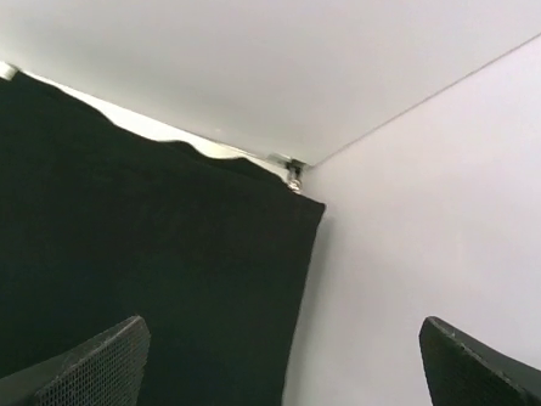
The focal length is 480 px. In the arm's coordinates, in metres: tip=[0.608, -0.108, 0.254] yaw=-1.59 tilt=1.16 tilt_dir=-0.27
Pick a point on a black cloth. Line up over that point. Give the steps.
Black cloth: pixel (56, 224)
Where the gripper would land: (140, 350)
Error right in the picture ≈ -0.057 m
Error up in the picture ≈ 0.075 m
Picture right, in the arm's axes = (cos(yaw), sin(yaw)) = (cos(-1.59), sin(-1.59)) = (-0.019, -1.000)
Picture up, in the arm's axes = (-sin(yaw), cos(yaw)) = (1.000, -0.019)
Move = error right × picture right + error up × picture up = -0.057 × (-0.019, -1.000) + 0.075 × (1.000, -0.019) = (0.076, 0.056) m
Target = tip + move = (0.608, -0.108) + (0.076, 0.056) = (0.684, -0.052) m
Length of the move = √(0.076² + 0.056²) = 0.094 m
Lined up before moving (within 0.02 m)? 0.094 ≥ 0.02, so no
